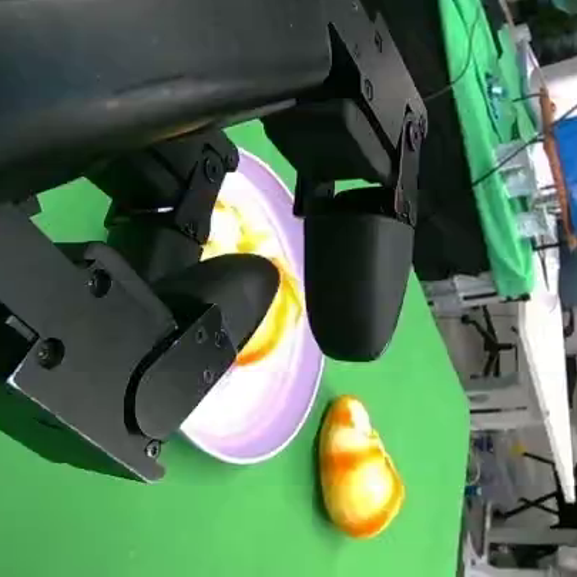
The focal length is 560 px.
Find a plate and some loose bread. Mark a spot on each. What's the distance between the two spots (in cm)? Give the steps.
Plate: at (252, 422), depth ≈ 36.2 cm
Loose bread: at (358, 469), depth ≈ 41.1 cm
Gap across the image ≈ 8.6 cm
Depth gap = 41.1 - 36.2 = 4.9 cm
Straight-line distance = √(gap across the image² + depth gap²) = √(8.6² + 4.9²) = 9.9 cm
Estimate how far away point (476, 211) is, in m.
1.05
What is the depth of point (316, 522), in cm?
41.1
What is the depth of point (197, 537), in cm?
30.3
